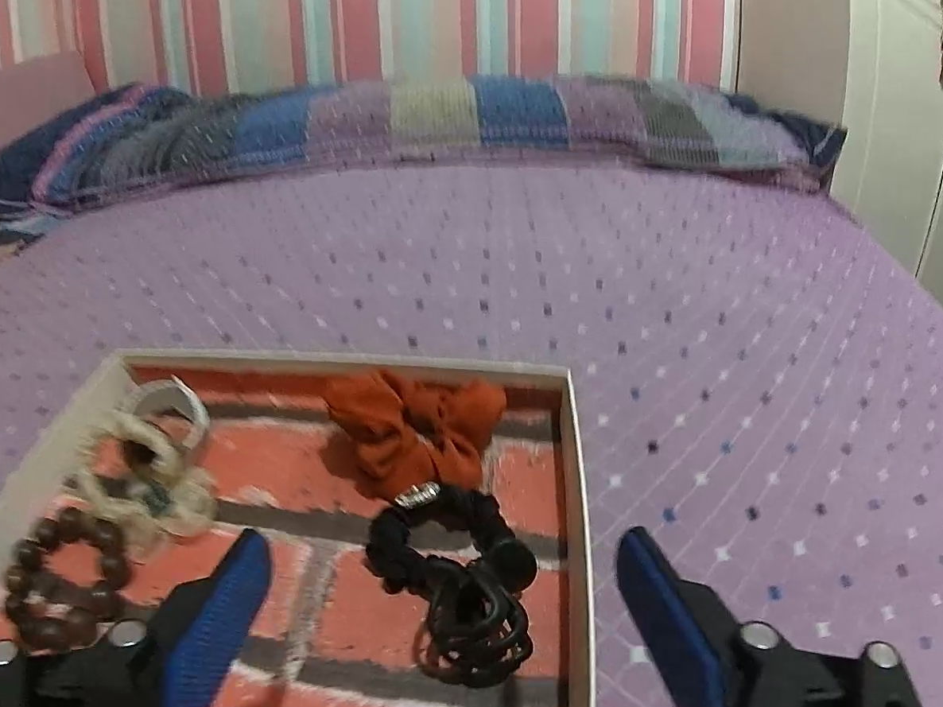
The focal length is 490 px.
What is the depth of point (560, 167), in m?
0.78
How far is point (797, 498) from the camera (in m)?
0.23
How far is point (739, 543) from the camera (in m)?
0.22
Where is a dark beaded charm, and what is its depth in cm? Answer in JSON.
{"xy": [114, 567], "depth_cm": 20.4}
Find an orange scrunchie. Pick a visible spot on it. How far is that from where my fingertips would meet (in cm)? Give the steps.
Where the fingertips would meet: pixel (441, 540), depth ≈ 12.9 cm
Orange scrunchie: pixel (409, 431), depth ≈ 25.3 cm
Ahead = object depth − fingertip depth = 25.3 − 12.9 = 12.4 cm
Right of the fingertips ≈ -1.5 cm
Down from the fingertips ≈ -2.3 cm
Straight-line distance = √(ahead² + right² + down²) = √(12.4² + (-1.5)² + (-2.3)²) = 12.7 cm
